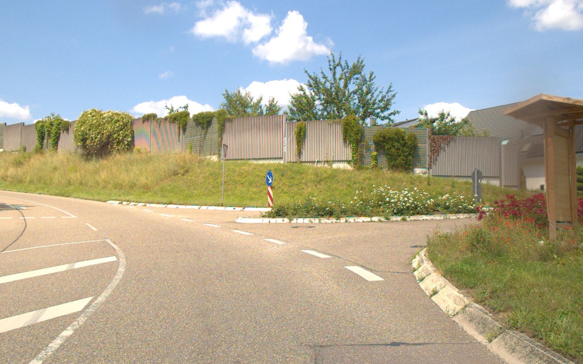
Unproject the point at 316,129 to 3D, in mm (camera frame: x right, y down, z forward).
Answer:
(1676, -3400, 39572)

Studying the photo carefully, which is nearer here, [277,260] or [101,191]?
[277,260]

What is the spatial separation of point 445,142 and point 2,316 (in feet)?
117

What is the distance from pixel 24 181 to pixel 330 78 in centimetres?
3310

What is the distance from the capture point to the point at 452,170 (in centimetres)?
3917

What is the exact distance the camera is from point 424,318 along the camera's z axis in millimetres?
6317

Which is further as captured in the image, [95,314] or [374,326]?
[95,314]

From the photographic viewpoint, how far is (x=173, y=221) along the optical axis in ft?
73.7

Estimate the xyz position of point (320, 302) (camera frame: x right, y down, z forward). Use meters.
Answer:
(0.36, 1.44, 7.22)

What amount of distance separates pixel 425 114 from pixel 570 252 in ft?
129

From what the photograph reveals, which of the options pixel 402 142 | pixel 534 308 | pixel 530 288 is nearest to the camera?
pixel 534 308

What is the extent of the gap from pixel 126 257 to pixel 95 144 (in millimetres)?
42517

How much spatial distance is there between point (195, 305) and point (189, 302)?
0.15m

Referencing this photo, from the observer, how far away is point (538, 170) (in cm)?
5386

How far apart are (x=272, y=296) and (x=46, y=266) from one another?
17.1 ft

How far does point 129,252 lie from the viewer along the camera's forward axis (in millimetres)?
12738

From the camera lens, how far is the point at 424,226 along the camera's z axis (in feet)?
64.5

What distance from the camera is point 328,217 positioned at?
21.8 m

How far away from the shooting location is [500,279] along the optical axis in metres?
7.21

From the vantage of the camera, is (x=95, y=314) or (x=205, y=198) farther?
(x=205, y=198)

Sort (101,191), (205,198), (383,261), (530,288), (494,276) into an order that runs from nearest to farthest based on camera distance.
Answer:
1. (530,288)
2. (494,276)
3. (383,261)
4. (205,198)
5. (101,191)

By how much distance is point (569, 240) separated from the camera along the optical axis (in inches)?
374

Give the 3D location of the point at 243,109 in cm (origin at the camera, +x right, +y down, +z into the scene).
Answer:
(-423, -606, 5031)
